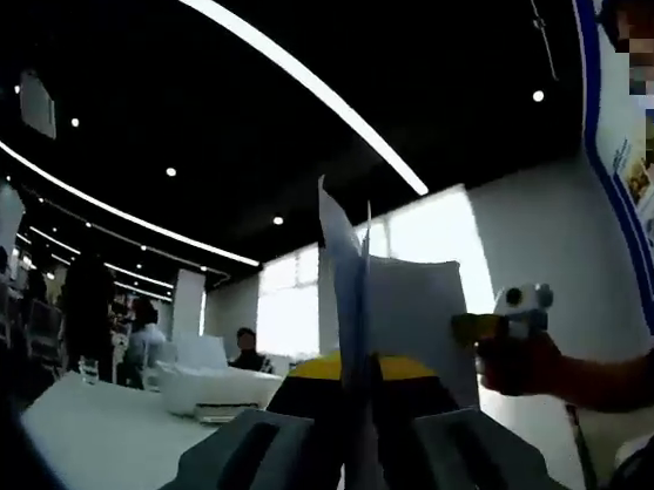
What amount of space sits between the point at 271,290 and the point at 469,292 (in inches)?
136.47

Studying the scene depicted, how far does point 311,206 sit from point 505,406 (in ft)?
11.13

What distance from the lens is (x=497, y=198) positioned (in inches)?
88.54

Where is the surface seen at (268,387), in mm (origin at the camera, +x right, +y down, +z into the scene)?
(-217, 493, 746)

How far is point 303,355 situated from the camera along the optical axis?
3.48 m

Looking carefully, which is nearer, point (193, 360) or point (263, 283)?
point (193, 360)

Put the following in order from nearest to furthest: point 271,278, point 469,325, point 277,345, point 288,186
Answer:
point 469,325 < point 288,186 < point 277,345 < point 271,278

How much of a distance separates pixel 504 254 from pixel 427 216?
3.524ft

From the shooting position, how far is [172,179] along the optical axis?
287.4 cm

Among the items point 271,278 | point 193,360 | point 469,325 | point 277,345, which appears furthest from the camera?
point 271,278

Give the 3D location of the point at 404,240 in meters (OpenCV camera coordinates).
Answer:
(0.956, -0.049, 2.970)

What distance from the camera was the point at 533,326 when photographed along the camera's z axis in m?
0.22

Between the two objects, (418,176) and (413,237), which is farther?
(413,237)

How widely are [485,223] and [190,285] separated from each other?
5875mm

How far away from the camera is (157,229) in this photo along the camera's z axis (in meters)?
3.31

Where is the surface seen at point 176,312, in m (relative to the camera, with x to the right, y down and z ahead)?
(-3.427, 1.513, 4.709)

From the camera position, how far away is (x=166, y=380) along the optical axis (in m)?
0.52

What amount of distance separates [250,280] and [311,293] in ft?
6.82

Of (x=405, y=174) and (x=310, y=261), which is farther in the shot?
(x=310, y=261)

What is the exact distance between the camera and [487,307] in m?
2.01

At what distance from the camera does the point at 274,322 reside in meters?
4.24

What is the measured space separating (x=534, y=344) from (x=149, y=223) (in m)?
4.33

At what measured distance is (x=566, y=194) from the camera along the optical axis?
161.1 centimetres
